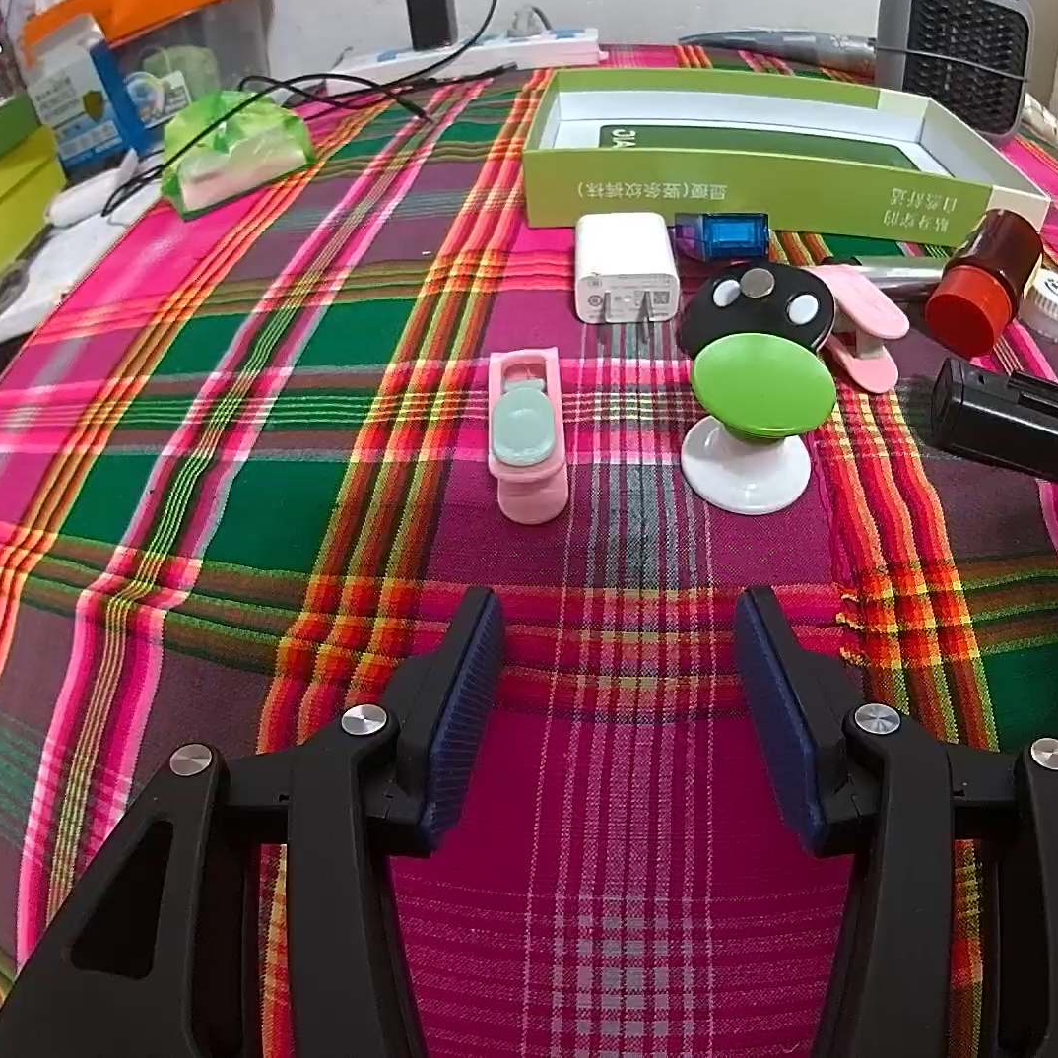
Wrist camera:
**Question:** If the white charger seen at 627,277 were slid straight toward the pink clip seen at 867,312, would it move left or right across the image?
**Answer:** right

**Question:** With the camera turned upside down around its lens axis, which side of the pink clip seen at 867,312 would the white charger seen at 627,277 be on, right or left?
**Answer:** right

